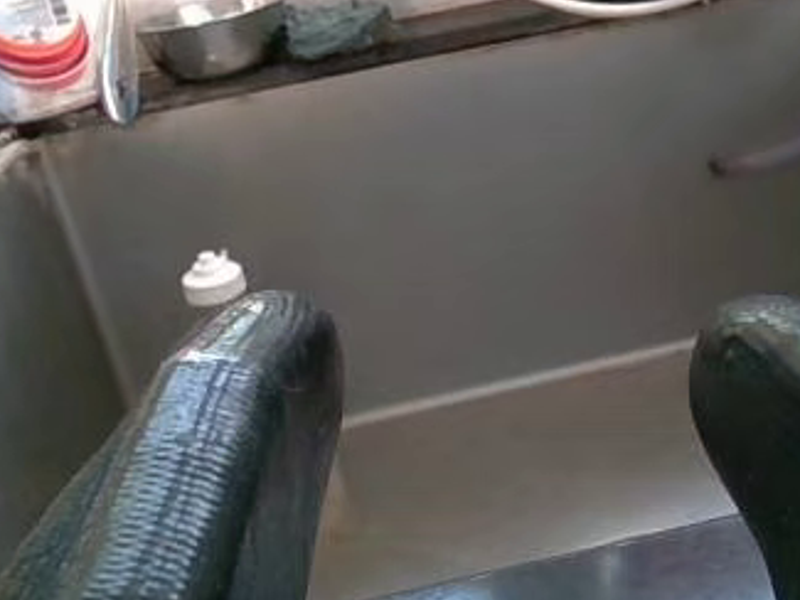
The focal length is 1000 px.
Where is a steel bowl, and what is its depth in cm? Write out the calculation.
Pixel: (215, 38)
Opposite edges: (147, 51), (283, 24)
Apparent size = sqrt((283 - 147)^2 + (51 - 24)^2) = 139 px
Actual size ≈ 7.2 cm
Depth = focal length * actual size / apparent size = 1000 * 7.2 / 139 = 51.8 cm
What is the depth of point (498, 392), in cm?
61.9
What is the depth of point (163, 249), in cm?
55.2
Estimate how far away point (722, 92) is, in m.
0.565
